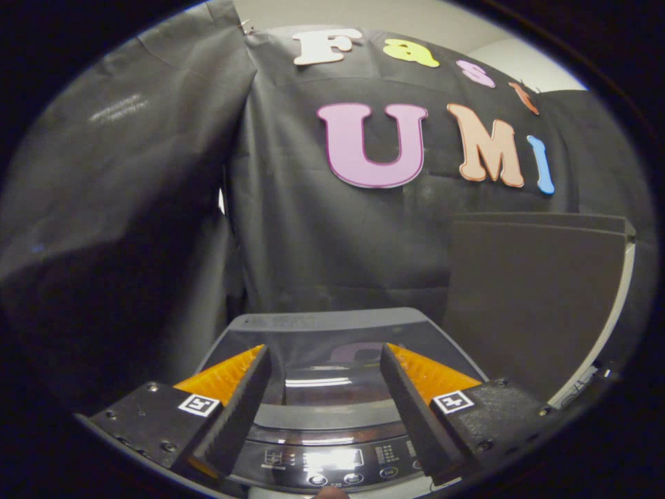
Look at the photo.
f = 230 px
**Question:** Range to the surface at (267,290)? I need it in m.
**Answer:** Approx. 0.560 m.

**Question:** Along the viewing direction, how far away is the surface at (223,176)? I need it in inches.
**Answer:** Approx. 19.2 in.

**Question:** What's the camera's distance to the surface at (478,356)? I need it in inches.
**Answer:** Approx. 10.2 in.

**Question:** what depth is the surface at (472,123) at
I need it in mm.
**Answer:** Approx. 511 mm.

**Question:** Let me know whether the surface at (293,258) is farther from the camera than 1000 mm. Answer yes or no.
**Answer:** No.

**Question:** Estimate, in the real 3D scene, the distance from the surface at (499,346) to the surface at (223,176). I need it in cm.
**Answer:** Approx. 67.1 cm.

